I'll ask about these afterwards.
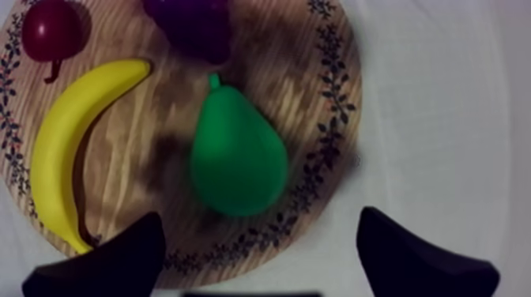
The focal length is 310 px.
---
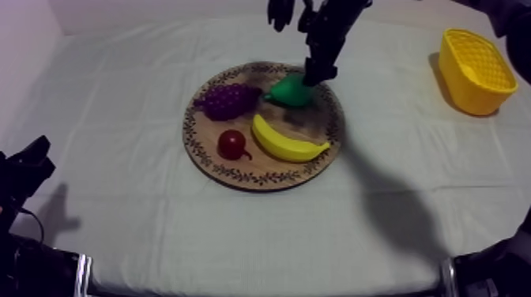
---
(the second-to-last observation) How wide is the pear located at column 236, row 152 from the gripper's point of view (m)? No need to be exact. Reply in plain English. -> 0.06 m wide.
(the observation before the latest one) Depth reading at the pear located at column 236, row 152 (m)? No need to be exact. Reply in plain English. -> The camera is 0.17 m from the pear located at column 236, row 152.
